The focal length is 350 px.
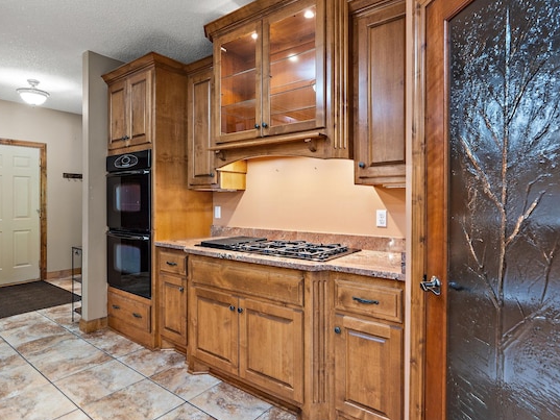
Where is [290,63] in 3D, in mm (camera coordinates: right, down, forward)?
(65, -948, 2222)

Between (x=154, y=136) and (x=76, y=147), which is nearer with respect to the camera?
(x=154, y=136)

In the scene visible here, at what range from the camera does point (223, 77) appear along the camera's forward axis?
2.50 m

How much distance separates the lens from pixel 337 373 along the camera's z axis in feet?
6.13

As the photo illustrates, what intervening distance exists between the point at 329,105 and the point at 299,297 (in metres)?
1.11

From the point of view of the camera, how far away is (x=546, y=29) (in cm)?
90

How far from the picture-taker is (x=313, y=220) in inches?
104

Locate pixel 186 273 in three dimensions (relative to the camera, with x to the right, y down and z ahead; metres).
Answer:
(-0.71, 0.48, 2.60)

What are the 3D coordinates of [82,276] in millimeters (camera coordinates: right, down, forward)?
(-1857, 628, 3207)

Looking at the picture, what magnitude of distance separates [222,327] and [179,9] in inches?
88.9

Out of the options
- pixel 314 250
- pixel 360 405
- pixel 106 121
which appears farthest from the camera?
pixel 106 121

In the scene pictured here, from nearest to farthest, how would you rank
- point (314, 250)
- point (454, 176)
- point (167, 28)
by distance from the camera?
1. point (454, 176)
2. point (314, 250)
3. point (167, 28)

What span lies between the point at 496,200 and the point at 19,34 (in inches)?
144

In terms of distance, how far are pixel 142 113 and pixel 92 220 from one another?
3.64 ft

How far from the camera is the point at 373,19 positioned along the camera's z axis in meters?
1.98

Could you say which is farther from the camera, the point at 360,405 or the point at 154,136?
the point at 154,136

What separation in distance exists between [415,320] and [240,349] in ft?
3.79

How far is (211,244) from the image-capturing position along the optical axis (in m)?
2.46

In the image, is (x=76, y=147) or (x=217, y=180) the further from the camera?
(x=76, y=147)

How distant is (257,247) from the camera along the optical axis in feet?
7.53

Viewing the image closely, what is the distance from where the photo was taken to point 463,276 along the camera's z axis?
1.24m

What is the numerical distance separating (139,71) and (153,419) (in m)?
2.62

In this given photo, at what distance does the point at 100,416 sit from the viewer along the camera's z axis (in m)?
1.97
